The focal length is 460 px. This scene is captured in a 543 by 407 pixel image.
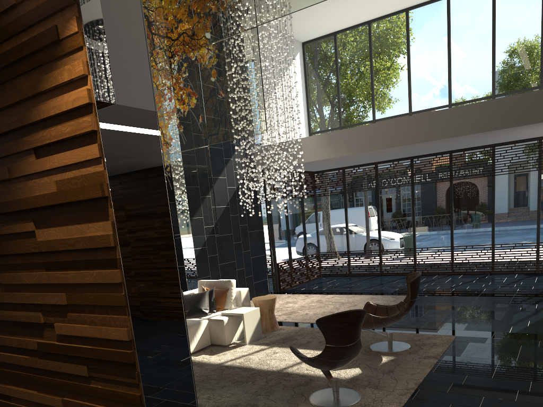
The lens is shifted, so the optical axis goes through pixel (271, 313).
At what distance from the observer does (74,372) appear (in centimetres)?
209

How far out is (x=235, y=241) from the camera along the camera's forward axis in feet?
31.1

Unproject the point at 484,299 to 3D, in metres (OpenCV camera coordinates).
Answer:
(3.69, -0.24, 7.91)

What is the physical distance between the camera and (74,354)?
2045 mm

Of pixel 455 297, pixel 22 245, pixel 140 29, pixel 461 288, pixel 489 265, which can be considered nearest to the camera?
pixel 140 29

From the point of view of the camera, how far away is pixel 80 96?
1.66m

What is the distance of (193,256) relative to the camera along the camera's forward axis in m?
8.42

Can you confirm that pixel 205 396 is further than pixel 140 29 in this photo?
Yes

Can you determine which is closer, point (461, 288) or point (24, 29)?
point (24, 29)

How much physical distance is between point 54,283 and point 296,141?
8.58m

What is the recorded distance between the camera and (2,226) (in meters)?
2.14

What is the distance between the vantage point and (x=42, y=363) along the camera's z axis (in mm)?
2216

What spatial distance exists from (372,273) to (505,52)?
5.41 meters

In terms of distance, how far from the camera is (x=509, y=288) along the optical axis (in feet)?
28.4

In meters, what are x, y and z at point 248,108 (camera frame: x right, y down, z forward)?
(-0.14, -1.21, 2.71)

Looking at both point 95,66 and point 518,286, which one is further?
point 518,286

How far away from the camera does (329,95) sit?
1144 centimetres

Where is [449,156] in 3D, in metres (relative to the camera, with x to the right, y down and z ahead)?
(3.98, -3.51, 10.21)

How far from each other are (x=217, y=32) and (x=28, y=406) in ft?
7.79

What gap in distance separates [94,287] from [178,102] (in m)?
1.67

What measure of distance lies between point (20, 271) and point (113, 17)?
1.17 meters

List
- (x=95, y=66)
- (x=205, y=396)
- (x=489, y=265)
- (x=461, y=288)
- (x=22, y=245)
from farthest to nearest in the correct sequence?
(x=489, y=265)
(x=461, y=288)
(x=205, y=396)
(x=22, y=245)
(x=95, y=66)

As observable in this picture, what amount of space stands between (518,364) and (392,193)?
7.28m
